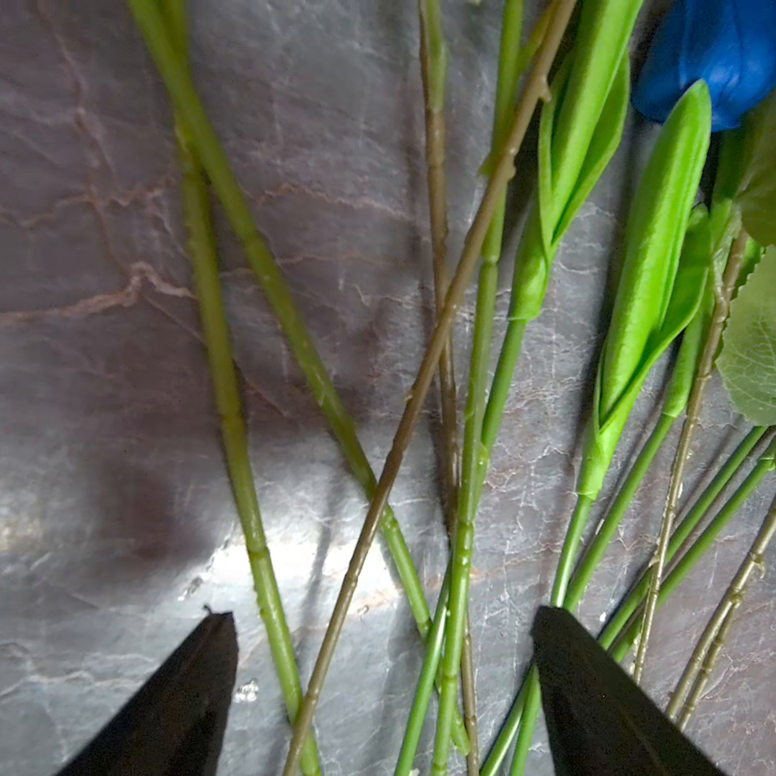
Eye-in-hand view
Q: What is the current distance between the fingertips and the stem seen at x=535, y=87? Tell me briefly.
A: Roughly 11.9 centimeters.
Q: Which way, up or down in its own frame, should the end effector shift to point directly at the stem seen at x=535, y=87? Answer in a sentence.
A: Go up.
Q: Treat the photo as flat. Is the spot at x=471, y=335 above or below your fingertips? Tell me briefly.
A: The spot at x=471, y=335 appears above the fingertips in the photo.
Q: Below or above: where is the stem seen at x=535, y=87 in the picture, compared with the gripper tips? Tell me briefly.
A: The stem seen at x=535, y=87 appears above the gripper tips in the picture.
